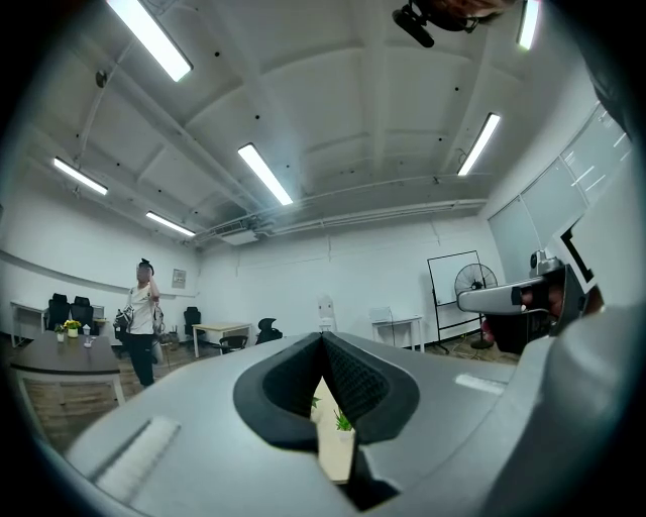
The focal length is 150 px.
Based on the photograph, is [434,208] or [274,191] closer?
[274,191]

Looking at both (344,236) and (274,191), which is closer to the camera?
(274,191)

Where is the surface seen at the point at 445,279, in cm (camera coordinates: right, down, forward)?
(242.8, 42.6, 251.5)

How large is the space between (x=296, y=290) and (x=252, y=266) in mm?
1413

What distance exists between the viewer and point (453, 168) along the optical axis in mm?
2617

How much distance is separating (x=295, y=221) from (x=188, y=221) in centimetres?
271.1

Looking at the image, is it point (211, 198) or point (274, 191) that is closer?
point (274, 191)

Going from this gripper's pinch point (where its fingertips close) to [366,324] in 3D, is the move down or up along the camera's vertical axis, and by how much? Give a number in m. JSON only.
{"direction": "down", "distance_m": 1.297}

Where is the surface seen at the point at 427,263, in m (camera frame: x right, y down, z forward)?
(2.261, 0.116, 2.908)

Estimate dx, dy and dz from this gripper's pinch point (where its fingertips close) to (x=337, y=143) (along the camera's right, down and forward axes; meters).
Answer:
(0.262, -2.107, 2.253)

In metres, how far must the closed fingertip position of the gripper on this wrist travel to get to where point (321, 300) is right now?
3.01

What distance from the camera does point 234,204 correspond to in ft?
10.55

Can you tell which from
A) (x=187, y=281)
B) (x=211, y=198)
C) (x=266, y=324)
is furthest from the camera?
(x=187, y=281)

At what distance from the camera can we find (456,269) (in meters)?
2.50

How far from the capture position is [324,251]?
3.47 meters

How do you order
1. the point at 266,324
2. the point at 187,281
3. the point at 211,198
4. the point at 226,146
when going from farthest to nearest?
the point at 187,281
the point at 211,198
the point at 226,146
the point at 266,324

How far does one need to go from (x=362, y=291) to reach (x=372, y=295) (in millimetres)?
223

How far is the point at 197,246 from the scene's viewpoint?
13.820 feet

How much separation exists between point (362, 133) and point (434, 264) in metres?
2.80

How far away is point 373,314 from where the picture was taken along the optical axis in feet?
7.50

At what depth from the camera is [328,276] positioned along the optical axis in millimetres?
3295

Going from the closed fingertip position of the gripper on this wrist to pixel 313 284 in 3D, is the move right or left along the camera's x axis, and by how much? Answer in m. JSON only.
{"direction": "left", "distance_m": 0.212}

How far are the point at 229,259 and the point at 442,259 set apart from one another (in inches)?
209.86

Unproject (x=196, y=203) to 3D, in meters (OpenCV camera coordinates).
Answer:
(-2.926, -1.260, 2.824)

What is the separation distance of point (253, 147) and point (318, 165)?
5.460 ft

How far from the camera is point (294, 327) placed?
123.33 inches

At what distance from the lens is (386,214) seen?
2.91m
